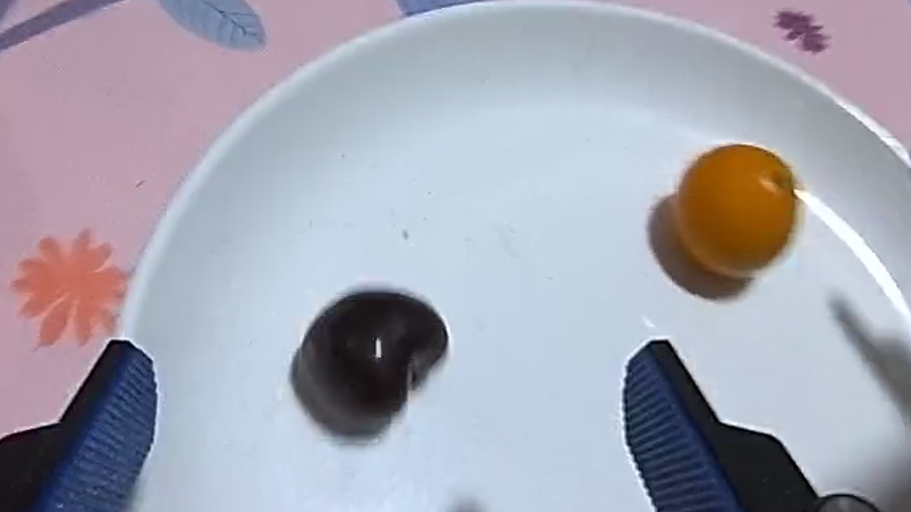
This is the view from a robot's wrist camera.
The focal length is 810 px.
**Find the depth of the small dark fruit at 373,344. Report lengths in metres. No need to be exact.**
Around 0.17 metres.

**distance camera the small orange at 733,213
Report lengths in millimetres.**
Around 203 millimetres.

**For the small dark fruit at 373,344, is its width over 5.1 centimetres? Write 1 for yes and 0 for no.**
0

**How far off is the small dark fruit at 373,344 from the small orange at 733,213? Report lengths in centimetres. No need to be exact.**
Around 10 centimetres.

